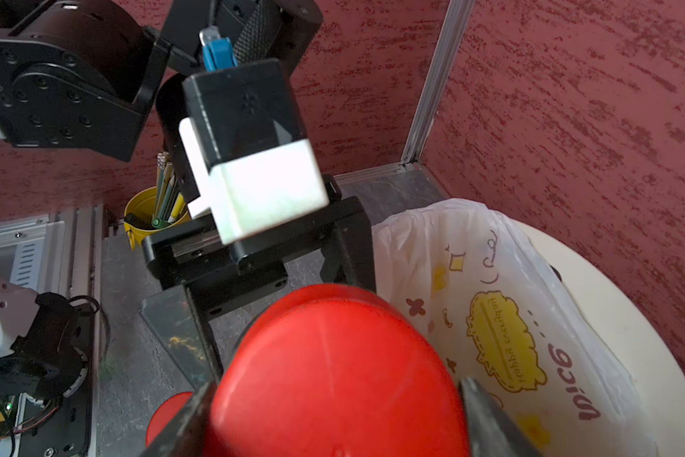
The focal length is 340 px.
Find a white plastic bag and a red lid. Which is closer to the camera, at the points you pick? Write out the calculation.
White plastic bag: at (462, 273), depth ≈ 36.6 cm
Red lid: at (336, 435), depth ≈ 7.6 cm
Depths: 7.6 < 36.6
Answer: red lid
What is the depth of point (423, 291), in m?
0.353
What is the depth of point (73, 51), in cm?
16.0
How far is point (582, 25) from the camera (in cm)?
49.9
